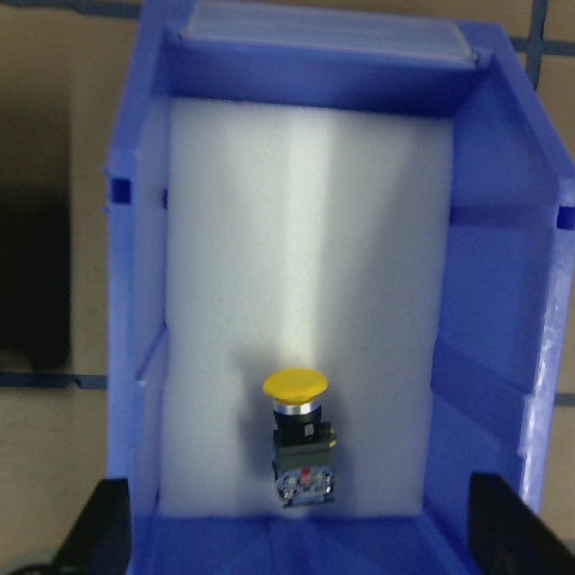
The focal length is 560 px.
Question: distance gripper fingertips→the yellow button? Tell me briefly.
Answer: approx 178 mm

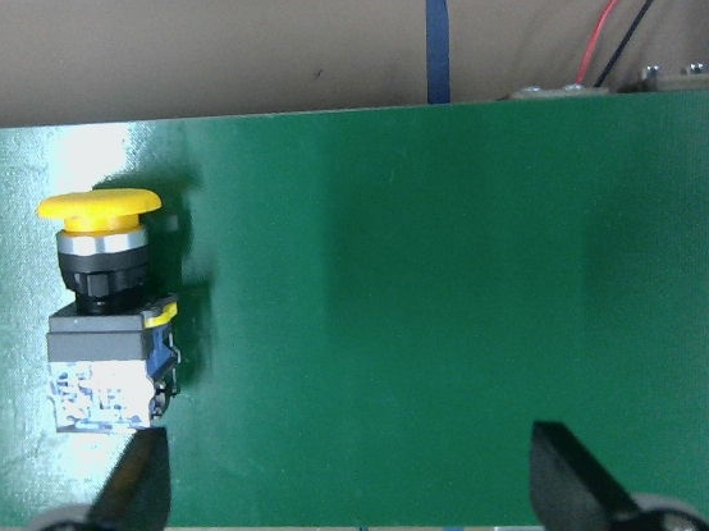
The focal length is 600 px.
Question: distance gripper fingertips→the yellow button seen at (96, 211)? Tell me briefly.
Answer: approx 105 mm

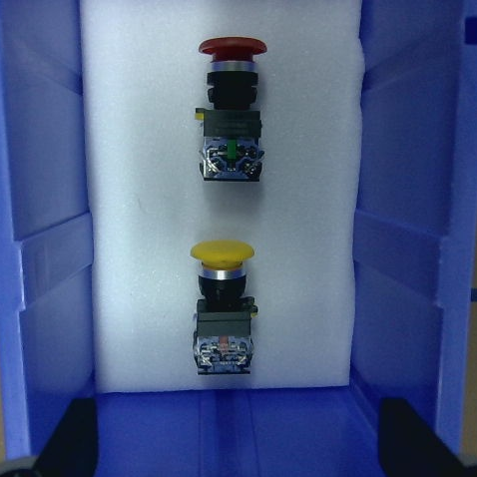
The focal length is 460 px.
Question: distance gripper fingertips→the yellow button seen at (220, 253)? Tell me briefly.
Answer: approx 141 mm

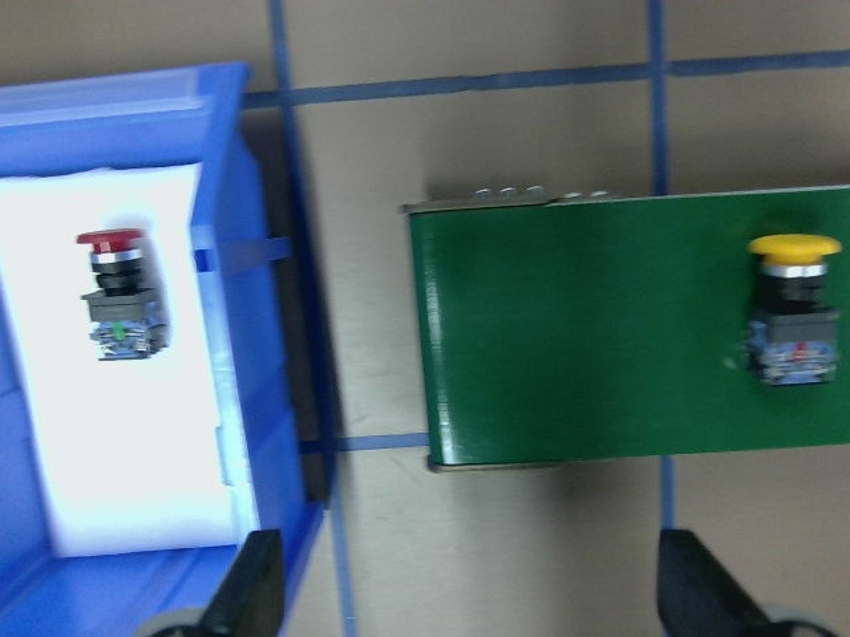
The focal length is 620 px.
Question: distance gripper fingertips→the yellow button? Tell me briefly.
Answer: approx 253 mm

